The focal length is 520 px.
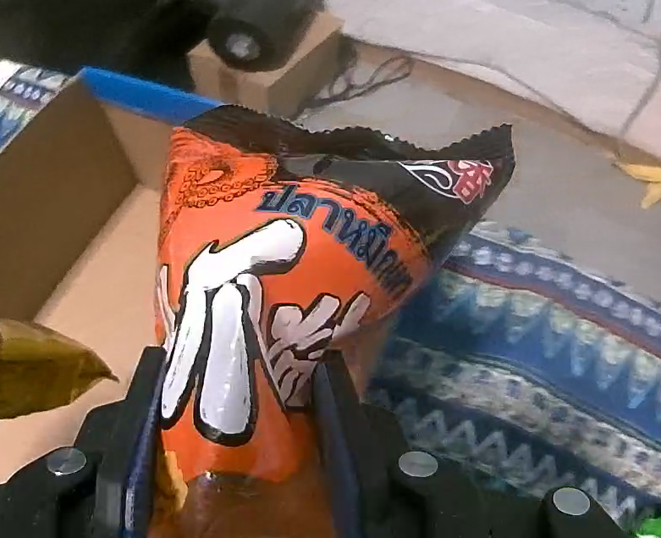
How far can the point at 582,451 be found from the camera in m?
0.262

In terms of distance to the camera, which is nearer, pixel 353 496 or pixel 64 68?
pixel 353 496

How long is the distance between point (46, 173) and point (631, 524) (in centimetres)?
41.3

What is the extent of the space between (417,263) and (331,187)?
1.12 inches

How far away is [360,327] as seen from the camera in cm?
11.6

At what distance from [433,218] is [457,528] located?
0.076 m

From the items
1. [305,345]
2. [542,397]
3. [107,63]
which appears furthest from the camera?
[107,63]

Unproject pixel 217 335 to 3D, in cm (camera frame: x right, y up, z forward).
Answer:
(-2.1, -1.2, 9.5)

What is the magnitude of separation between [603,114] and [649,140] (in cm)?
9.7

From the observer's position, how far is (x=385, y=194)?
0.118m

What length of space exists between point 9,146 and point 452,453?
0.293 meters

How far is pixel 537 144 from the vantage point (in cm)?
84.2

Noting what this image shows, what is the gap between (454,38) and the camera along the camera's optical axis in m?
0.822

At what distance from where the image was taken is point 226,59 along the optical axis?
77.0 centimetres

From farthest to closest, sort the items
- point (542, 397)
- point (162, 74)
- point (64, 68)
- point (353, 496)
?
point (162, 74) → point (64, 68) → point (542, 397) → point (353, 496)

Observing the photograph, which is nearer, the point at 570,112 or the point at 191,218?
the point at 191,218

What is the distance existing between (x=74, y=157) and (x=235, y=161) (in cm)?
22.3

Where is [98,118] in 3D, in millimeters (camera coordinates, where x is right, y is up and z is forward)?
(-146, 96, 300)

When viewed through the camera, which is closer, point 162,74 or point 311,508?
point 311,508

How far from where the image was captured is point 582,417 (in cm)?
26.9

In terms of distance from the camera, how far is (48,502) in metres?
0.064

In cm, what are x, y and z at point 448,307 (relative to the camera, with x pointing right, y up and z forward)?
(7.1, -2.3, 30.7)

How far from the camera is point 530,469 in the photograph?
25.4 centimetres
